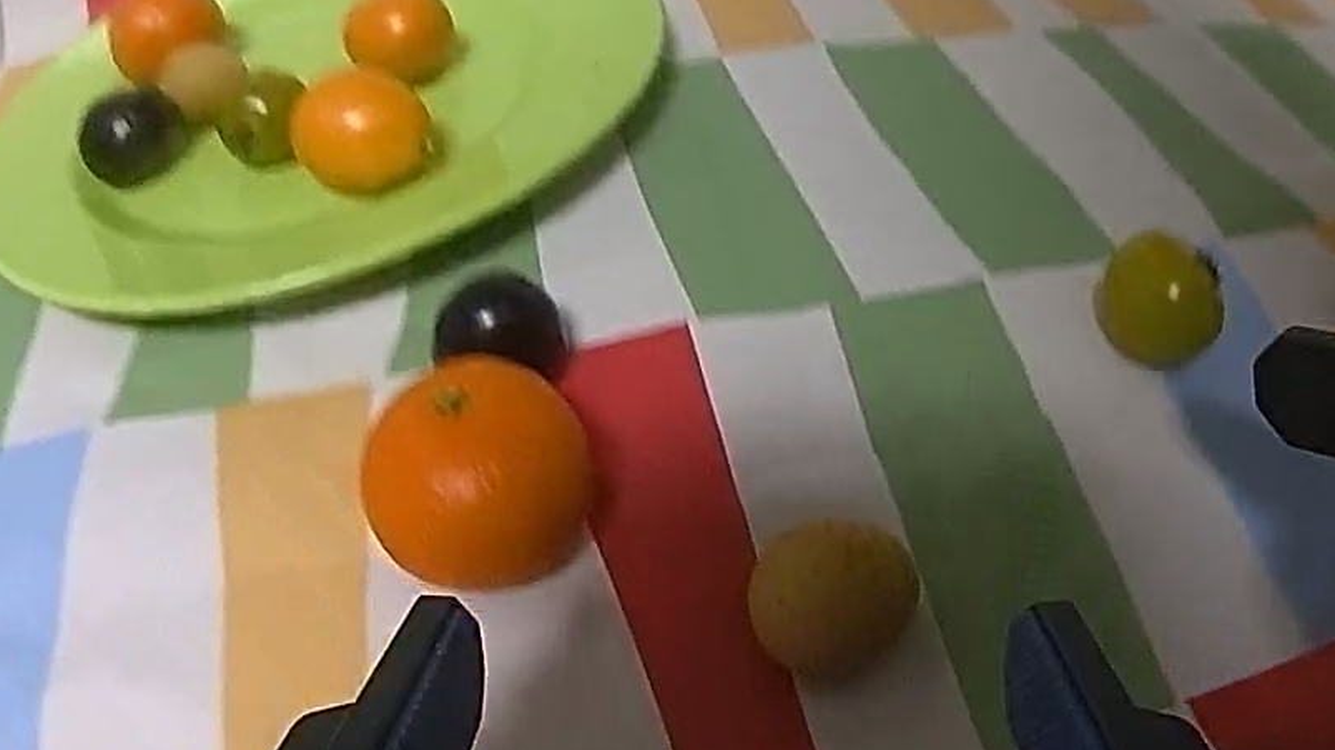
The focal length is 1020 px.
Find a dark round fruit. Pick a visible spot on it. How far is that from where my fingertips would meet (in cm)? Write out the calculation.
Where the fingertips would meet: at (741, 623), depth ≈ 13.1 cm
Dark round fruit: at (502, 323), depth ≈ 19.4 cm
Ahead = object depth - fingertip depth = 19.4 - 13.1 = 6.3 cm
Right of the fingertips ≈ -4.6 cm
Down from the fingertips ≈ -4.1 cm
Total distance = sqrt(ahead^2 + right^2 + down^2) = sqrt(6.3^2 + (-4.6)^2 + (-4.1)^2) = 8.8 cm
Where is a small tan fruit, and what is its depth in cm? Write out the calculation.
Location: (835, 592)
Edges: (747, 602), (921, 602)
Size in the image = 921 - 747 = 174 px
Actual size ≈ 2.8 cm
Distance from the camera = focal length * actual size / size in the image = 1020 * 2.8 / 174 = 16.4 cm
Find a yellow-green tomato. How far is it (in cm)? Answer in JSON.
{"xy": [1159, 296], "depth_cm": 20.1}
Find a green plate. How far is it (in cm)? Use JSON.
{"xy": [574, 75], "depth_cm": 27.3}
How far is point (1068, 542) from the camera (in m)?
0.18
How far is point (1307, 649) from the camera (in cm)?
16.3
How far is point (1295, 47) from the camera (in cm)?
32.8
